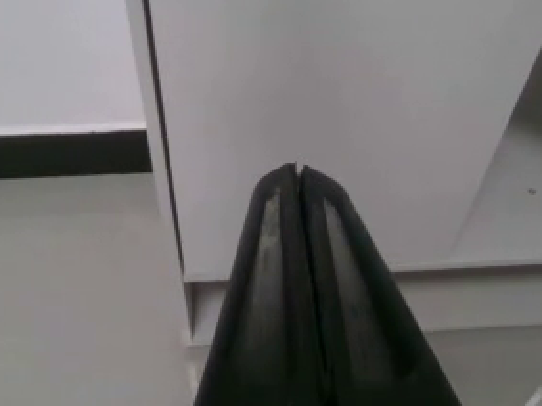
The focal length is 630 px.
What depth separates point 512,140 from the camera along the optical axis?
598 millimetres

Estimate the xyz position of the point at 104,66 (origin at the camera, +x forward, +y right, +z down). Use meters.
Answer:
(0.623, -0.167, -0.137)

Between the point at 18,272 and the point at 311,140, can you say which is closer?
the point at 311,140

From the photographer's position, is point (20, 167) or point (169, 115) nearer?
point (169, 115)

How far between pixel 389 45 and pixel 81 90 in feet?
1.306

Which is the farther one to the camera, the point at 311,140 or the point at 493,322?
the point at 493,322

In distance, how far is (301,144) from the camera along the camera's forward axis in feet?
1.280

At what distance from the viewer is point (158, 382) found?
577 millimetres

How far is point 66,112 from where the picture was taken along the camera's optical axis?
25.94 inches

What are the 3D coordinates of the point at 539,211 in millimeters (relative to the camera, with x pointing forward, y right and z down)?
(552, 231, 7)

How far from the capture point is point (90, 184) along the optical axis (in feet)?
2.307

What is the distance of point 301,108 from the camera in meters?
0.368

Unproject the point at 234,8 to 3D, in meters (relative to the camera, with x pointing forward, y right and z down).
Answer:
(0.313, -0.019, -0.097)

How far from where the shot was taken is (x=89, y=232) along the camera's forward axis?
669mm

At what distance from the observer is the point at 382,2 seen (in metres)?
0.320

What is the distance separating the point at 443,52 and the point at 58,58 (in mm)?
405

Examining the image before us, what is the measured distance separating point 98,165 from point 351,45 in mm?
440

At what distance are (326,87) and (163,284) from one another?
34.7 cm

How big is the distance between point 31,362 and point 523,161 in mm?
495

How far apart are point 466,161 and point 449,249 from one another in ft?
0.338

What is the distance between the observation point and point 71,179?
707mm
